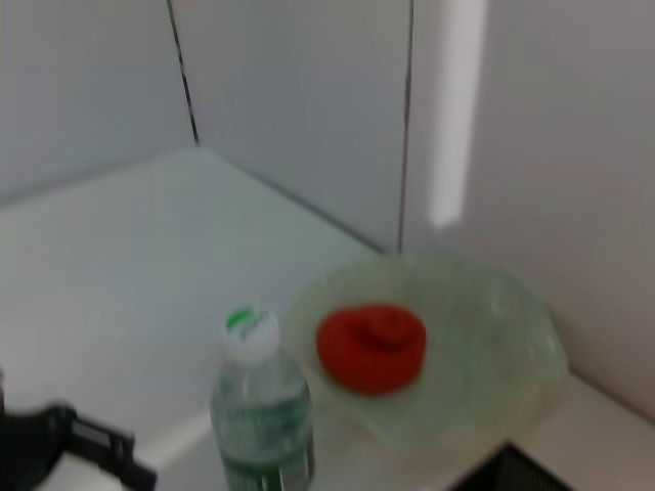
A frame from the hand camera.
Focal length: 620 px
depth gap the point at (153, 356) vs the point at (174, 473): 4 inches
the point at (322, 406) z-depth: 20 inches
depth reading for the point at (531, 26): 16 inches
